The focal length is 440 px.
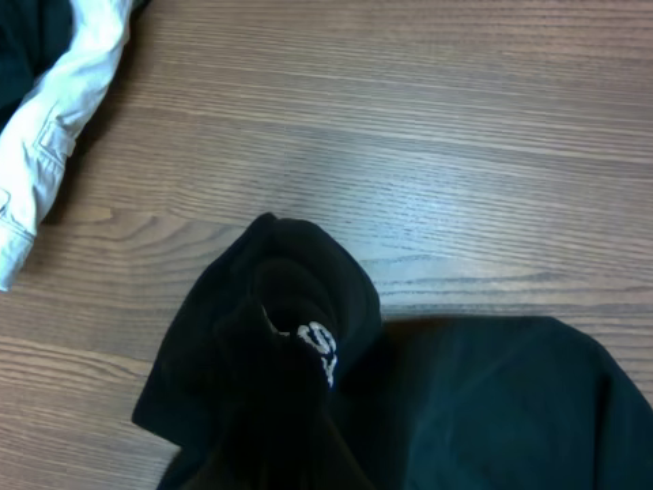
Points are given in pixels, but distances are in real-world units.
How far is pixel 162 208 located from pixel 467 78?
0.901 ft

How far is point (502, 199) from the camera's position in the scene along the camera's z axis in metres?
0.371

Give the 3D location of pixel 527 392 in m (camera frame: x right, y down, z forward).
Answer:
(0.148, 0.109, 0.339)

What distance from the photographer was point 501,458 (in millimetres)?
338

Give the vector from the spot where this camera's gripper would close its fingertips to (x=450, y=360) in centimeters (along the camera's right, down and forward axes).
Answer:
(10.2, 5.2, 24.3)

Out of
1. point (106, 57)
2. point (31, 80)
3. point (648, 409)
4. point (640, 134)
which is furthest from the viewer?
point (640, 134)

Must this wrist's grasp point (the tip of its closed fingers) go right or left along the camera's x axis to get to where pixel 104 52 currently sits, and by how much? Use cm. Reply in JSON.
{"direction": "left", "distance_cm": 13.9}

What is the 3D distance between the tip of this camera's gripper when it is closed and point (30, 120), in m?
0.265

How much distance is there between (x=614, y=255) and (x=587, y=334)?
2.63 inches

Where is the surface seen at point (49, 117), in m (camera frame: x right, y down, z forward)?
(-0.177, -0.081, 0.266)

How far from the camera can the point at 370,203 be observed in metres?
0.368

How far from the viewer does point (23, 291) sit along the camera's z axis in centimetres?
35.6

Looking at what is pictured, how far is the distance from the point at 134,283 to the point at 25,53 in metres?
0.187

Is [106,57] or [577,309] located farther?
[577,309]

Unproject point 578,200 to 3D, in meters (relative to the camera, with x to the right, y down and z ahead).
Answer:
(0.202, -0.036, 0.373)

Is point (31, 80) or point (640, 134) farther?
point (640, 134)

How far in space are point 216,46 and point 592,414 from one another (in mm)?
413

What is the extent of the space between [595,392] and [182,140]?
37.8 cm

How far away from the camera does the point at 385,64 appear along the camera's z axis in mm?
371

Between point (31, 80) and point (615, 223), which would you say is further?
point (615, 223)

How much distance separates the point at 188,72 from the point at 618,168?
0.361 meters

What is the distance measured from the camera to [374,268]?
1.203 feet

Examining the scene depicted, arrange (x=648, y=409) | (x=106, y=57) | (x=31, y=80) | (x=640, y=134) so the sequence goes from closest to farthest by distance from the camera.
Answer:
(x=31, y=80) → (x=106, y=57) → (x=648, y=409) → (x=640, y=134)

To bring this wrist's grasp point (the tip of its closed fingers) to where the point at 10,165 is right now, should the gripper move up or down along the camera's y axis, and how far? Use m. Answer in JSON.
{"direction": "up", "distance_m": 0.084}

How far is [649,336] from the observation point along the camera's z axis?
1.220ft

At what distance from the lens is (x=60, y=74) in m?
0.266

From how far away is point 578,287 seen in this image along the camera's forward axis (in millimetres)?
371
